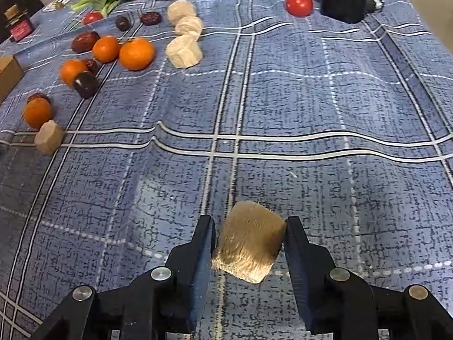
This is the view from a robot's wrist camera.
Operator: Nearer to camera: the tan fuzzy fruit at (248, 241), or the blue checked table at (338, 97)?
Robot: the tan fuzzy fruit
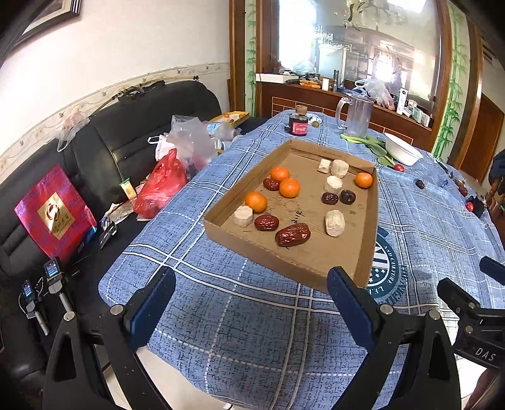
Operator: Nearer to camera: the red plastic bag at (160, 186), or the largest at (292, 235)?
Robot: the largest
